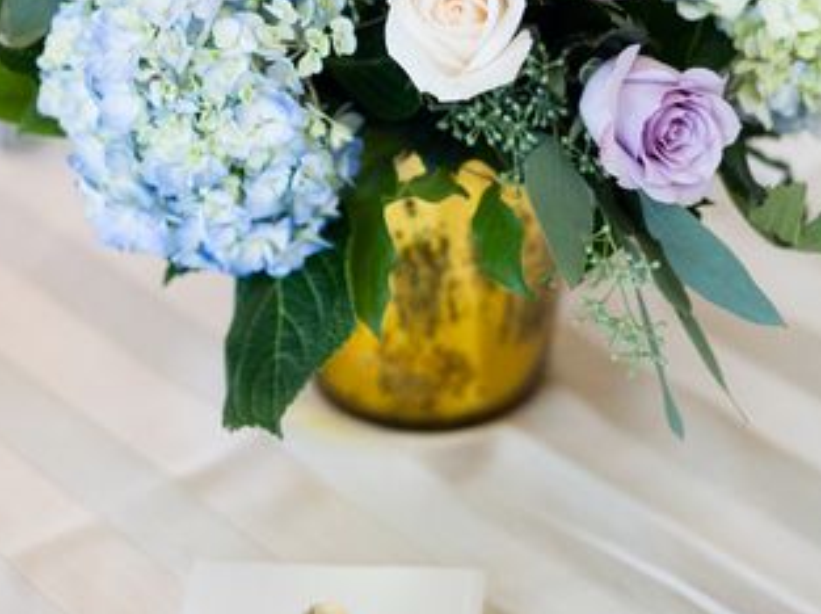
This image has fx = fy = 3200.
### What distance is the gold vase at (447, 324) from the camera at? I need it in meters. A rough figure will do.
1.4

